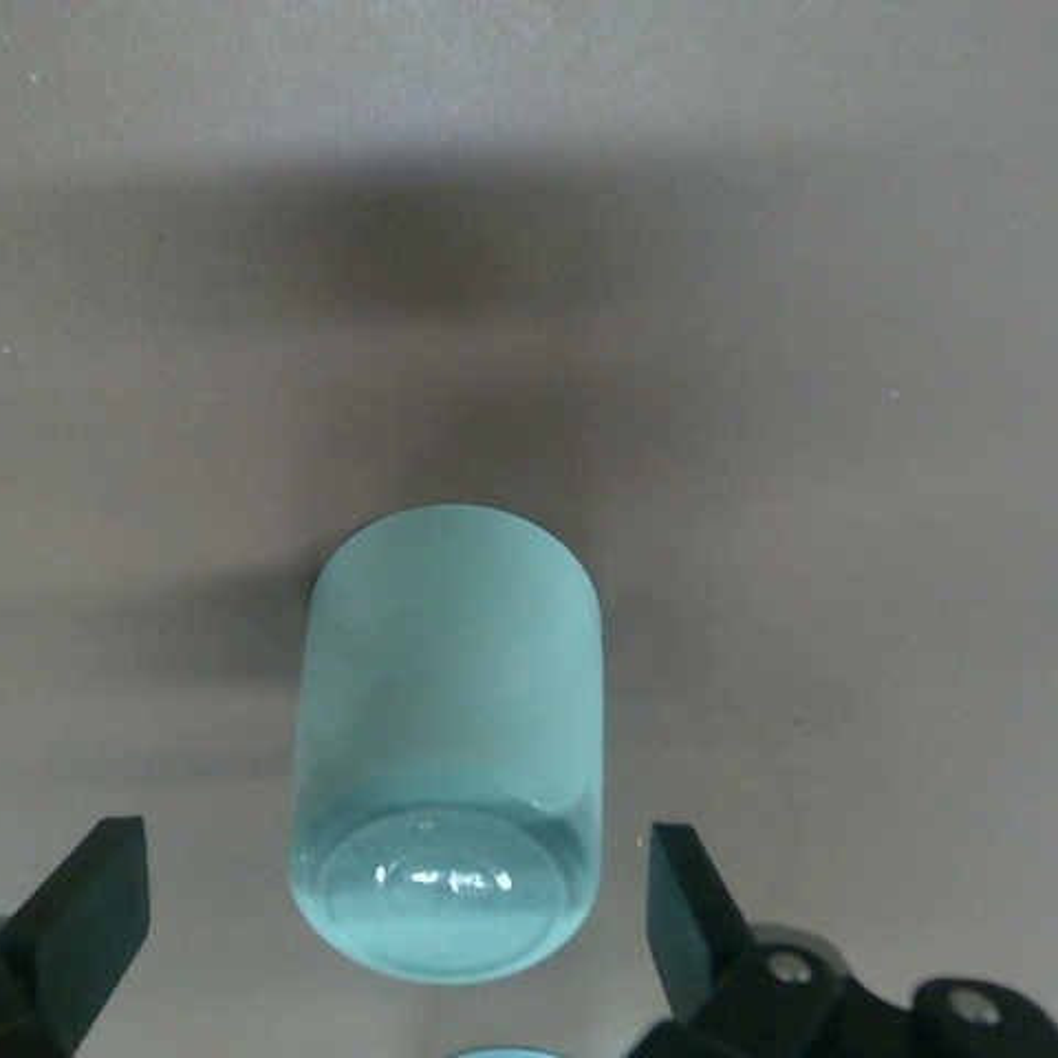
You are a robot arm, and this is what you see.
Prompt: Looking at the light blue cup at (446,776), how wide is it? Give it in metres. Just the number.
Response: 0.060

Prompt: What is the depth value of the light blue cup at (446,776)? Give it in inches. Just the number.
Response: 5.5

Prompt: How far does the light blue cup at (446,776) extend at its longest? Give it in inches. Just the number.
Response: 4.0

